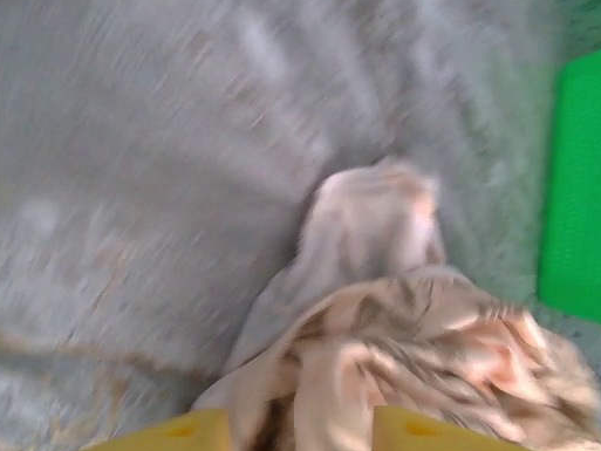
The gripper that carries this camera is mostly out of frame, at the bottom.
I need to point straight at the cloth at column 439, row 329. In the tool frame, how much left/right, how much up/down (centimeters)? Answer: 8.1 to the right, then 7.6 down
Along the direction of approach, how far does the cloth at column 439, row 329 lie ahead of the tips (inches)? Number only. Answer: 5.9
